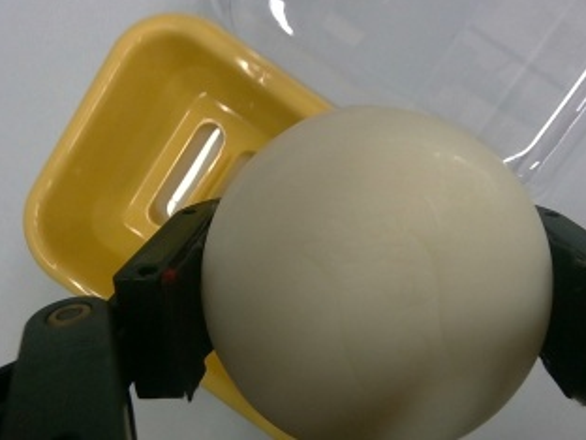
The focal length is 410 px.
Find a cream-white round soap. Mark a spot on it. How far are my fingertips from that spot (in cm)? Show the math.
Where the fingertips would meet: pixel (361, 241), depth ≈ 11.4 cm
Cream-white round soap: pixel (378, 262), depth ≈ 6.7 cm
Forward = object depth - fingertip depth = 6.7 - 11.4 = -4.7 cm
Right of the fingertips ≈ -0.1 cm
Down from the fingertips ≈ 0.0 cm
Straight-line distance = √(forward² + right² + down²) = √((-4.7)² + (-0.1)² + 0.0²) = 4.7 cm
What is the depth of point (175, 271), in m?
0.07
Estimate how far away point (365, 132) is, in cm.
7.1
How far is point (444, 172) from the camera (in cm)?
6.9
